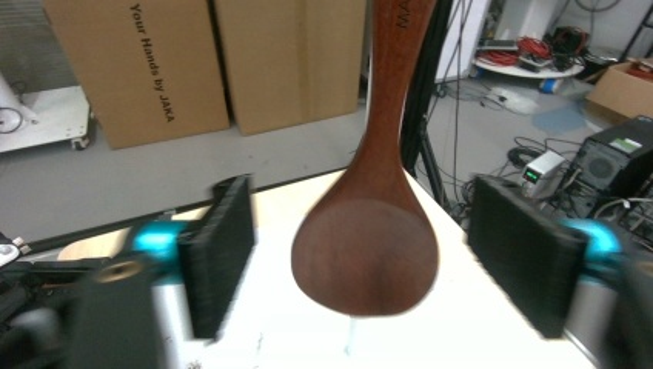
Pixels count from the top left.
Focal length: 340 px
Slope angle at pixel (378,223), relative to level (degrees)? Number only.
79
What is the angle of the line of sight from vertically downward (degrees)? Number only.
54
